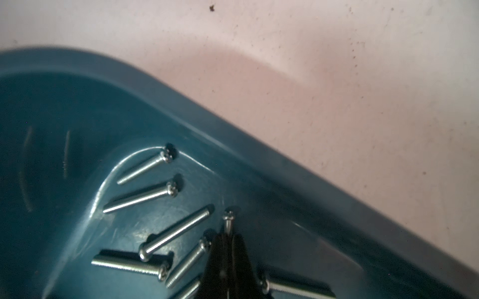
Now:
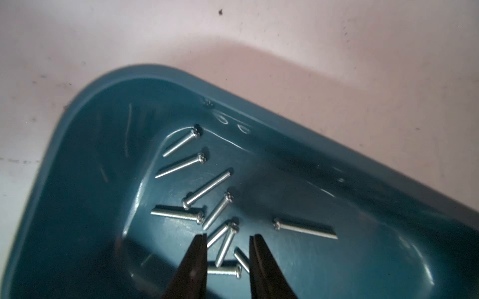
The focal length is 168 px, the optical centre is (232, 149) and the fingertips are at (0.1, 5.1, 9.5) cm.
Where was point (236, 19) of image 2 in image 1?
[230, 19]
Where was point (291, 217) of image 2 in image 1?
[282, 272]
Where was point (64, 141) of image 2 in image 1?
out of view
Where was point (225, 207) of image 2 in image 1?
[198, 258]
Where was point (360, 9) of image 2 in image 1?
[369, 33]
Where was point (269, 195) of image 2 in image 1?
[257, 244]
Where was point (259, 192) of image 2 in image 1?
[245, 239]
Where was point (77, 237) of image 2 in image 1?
out of view
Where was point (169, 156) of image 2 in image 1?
[126, 183]
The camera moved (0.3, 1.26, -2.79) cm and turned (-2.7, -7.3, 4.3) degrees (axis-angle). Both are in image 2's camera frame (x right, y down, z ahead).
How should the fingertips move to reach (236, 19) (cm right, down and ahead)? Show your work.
In image 1: (230, 19)
Lens distortion: small
Corrected for the turn = (230, 19) rotated by (2.7, 7.3, -4.3) degrees = (241, 5)
Parallax in y = 5 - 19 = -14 px
Pixels from centre = 5 - 149 = -144 px
Depth = (focal length × move down - pixels from centre × move ahead) / parallax = (168 × 1.26 - (-144) × (-2.79)) / (-14) = (211.68 - 401.76) / (-14) = -190.08 / (-14) = 13.6 cm
Right of the camera ≈ 0.4 cm
Down from the camera ≈ -9.9 cm
From the fingertips = (right, down, depth) - fingertips = (0.4, -9.9, 13.6) - (0.1, 5.1, 9.5) = (0.3, -15.0, 4.1) cm
If I closed now, would that point be between the fingertips? no
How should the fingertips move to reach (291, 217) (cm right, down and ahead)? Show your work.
In image 1: (282, 272)
Lens distortion: small
Corrected for the turn = (282, 272) rotated by (2.7, 7.3, -4.3) degrees = (313, 261)
Parallax in y = 261 - 217 = 44 px
Pixels from centre = 261 - 149 = 112 px
Depth = (focal length × move down - pixels from centre × move ahead) / parallax = (168 × 1.26 - 112 × (-2.79)) / 44 = (211.68 - (-312.48)) / 44 = 524.16 / 44 = 11.9 cm
Right of the camera ≈ 4.2 cm
Down from the camera ≈ 4.5 cm
From the fingertips = (right, down, depth) - fingertips = (4.2, 4.5, 11.9) - (0.1, 5.1, 9.5) = (4.1, -0.6, 2.4) cm
If I closed now, would that point be between the fingertips? no
